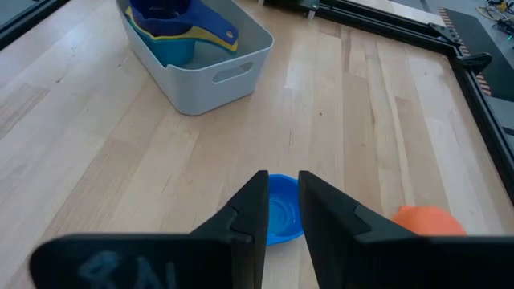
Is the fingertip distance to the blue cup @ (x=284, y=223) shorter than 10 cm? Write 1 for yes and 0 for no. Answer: 0
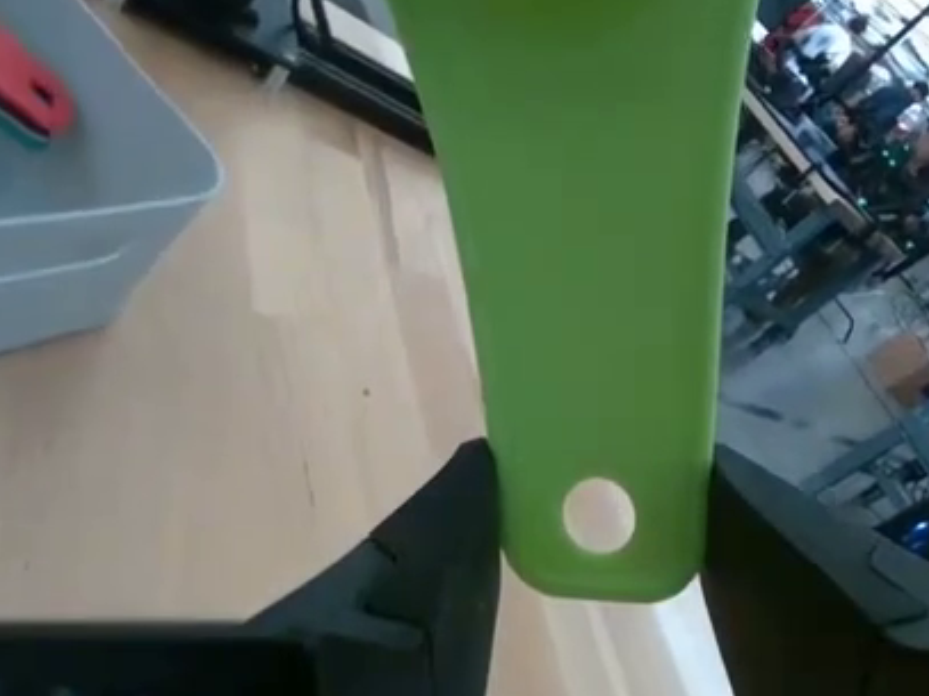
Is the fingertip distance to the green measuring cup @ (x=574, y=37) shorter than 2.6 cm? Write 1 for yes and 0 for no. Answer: 0
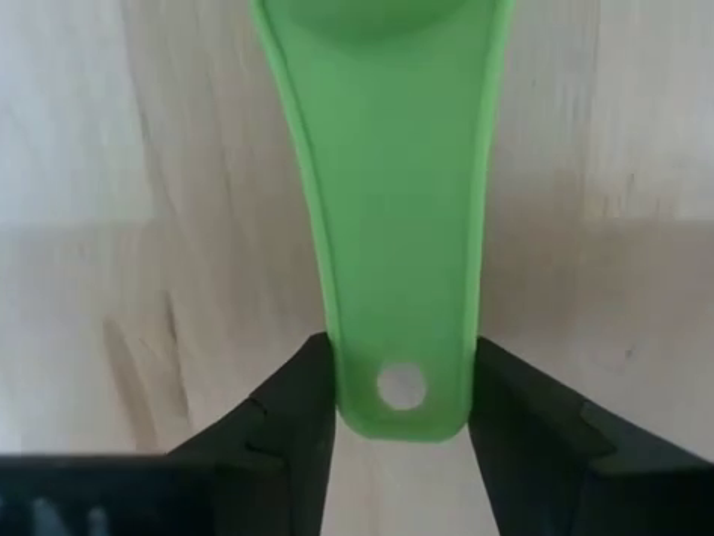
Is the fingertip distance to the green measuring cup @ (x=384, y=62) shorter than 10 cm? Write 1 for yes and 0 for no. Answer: 1
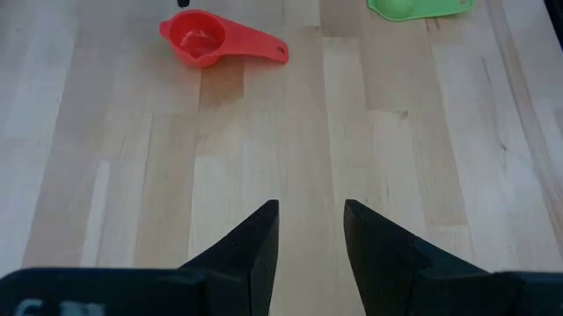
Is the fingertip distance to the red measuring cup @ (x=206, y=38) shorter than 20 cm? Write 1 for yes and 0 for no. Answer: 0
